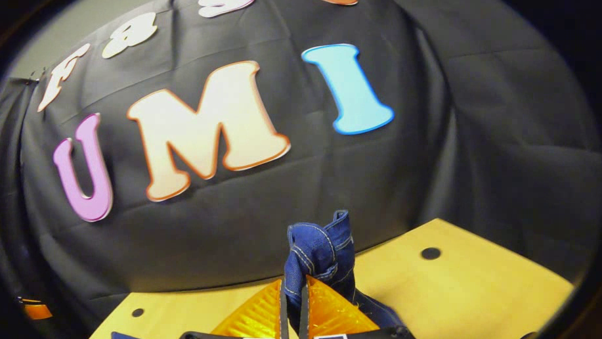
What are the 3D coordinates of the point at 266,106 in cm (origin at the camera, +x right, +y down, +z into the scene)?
(-8.7, -18.4, 50.8)

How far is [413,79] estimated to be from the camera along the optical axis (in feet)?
1.821

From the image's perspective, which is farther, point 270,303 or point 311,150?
point 311,150

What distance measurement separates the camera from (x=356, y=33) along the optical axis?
52.9 cm

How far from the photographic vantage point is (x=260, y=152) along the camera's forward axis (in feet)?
1.686

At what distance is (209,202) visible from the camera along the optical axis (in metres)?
0.506

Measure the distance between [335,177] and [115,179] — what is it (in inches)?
25.09

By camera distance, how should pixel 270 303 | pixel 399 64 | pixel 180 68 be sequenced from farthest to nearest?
1. pixel 399 64
2. pixel 180 68
3. pixel 270 303

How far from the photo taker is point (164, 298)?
0.425 m

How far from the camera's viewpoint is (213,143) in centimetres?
49.0

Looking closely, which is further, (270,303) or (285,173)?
(285,173)

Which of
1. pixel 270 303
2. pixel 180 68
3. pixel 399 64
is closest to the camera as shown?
pixel 270 303

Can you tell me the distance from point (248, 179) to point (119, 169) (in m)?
0.393

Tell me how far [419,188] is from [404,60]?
487 millimetres

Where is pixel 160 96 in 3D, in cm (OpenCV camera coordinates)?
(-37.1, -23.4, 43.8)

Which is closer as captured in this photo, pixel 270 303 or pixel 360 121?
pixel 270 303

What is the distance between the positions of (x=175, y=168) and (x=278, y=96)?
1.115 ft

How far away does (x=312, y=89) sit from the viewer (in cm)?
52.5

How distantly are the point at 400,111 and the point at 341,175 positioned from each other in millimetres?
293

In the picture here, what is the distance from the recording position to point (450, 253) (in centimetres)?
38.3

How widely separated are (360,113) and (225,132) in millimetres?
361

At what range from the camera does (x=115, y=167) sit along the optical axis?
421mm

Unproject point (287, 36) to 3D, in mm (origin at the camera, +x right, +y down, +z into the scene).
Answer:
(-35, -460, 514)
